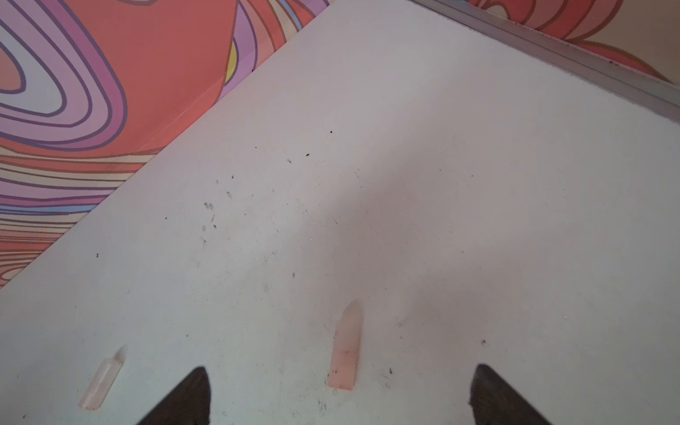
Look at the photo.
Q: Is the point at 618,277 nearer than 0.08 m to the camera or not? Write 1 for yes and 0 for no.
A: 0
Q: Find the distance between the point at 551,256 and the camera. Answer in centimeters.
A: 17.3 cm
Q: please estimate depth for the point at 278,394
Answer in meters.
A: 0.201 m
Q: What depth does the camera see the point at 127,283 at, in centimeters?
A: 31.7 cm
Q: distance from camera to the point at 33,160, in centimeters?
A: 38.5 cm
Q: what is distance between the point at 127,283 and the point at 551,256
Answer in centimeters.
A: 38.1 cm
